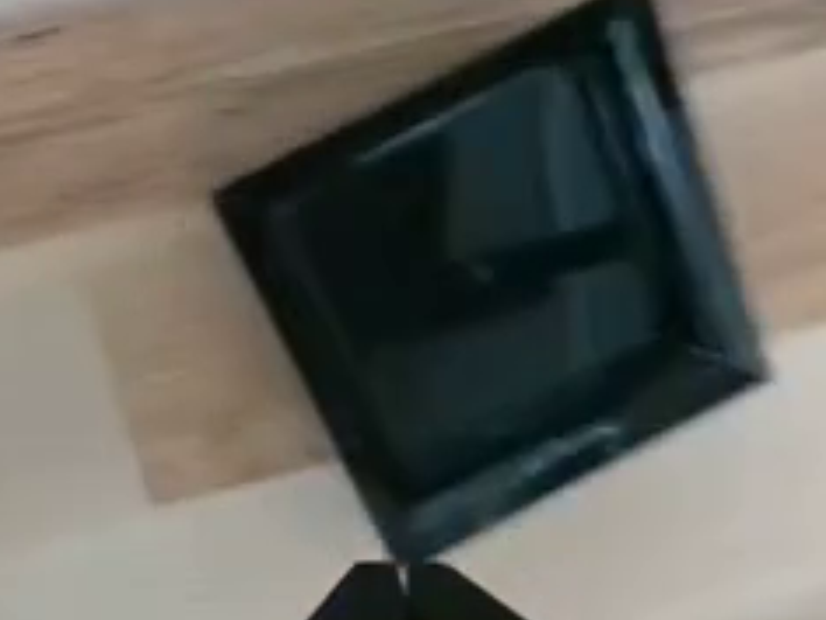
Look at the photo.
Edge to edge, how wide is the square plate (mm)? Number only. -> 65
Please tell me the depth of the square plate as seen from the camera. Give it in mm. Number only. -> 163
